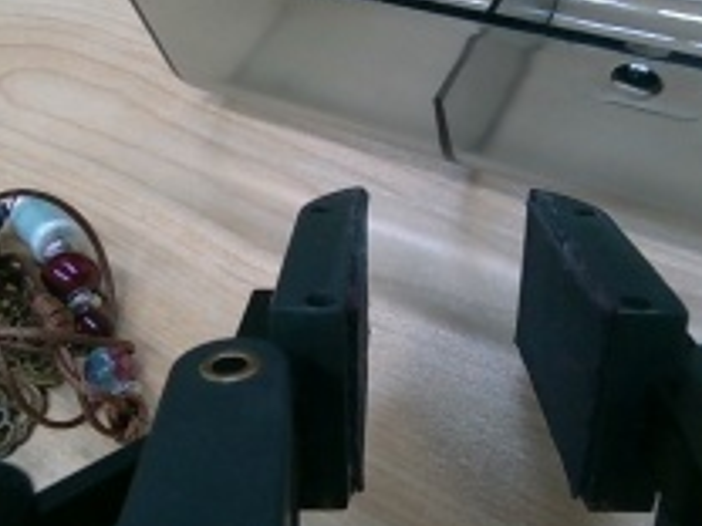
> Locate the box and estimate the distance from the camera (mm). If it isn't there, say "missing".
column 349, row 38, 110 mm
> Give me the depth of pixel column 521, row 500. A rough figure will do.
around 106 mm
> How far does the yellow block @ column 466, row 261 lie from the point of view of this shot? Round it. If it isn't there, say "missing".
missing
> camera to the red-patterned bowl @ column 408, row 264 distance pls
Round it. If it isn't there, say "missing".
missing
